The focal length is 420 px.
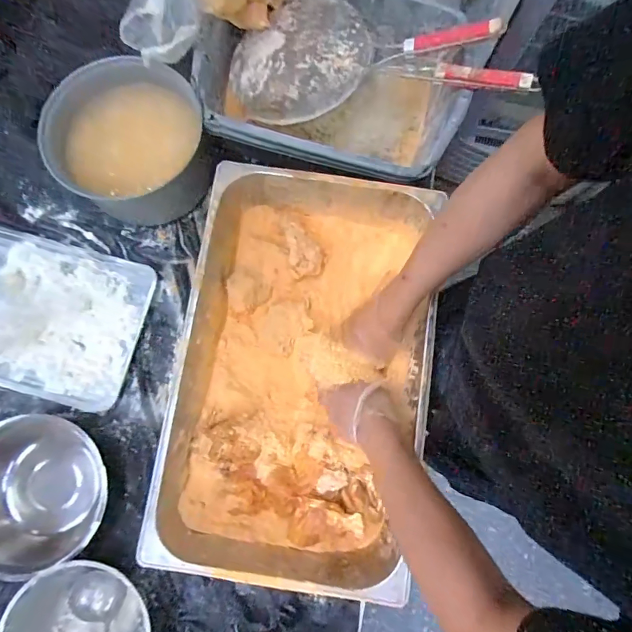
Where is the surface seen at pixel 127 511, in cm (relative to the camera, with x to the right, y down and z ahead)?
(-28.3, 29.3, 62.4)

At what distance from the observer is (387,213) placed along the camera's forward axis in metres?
0.63

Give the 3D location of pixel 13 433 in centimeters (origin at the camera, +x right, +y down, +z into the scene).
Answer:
(-42.8, 16.7, 58.9)

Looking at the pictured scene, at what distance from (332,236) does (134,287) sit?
33.7cm

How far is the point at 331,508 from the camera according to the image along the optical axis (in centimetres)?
56.6

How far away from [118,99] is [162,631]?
0.79 metres

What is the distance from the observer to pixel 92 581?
1.981 feet

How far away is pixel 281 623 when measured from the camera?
0.62 metres

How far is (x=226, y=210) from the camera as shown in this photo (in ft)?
2.01

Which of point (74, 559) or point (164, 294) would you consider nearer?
point (74, 559)

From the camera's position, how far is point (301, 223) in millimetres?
680

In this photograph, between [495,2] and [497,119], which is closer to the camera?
[497,119]

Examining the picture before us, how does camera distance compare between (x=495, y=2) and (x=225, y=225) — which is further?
(x=495, y=2)

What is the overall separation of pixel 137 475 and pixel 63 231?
0.42m

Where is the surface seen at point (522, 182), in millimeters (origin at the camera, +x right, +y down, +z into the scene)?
(196, -127, 396)

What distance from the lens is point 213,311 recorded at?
597 millimetres

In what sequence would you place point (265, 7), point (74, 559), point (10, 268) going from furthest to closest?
point (10, 268) → point (265, 7) → point (74, 559)

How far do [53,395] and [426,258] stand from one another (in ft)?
1.95

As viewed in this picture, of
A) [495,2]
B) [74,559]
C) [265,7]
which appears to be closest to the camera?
[74,559]

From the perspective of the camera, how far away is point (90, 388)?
652mm

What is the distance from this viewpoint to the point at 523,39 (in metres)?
1.01

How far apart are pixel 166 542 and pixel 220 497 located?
10.6 centimetres

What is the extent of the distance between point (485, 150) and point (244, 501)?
0.67 m
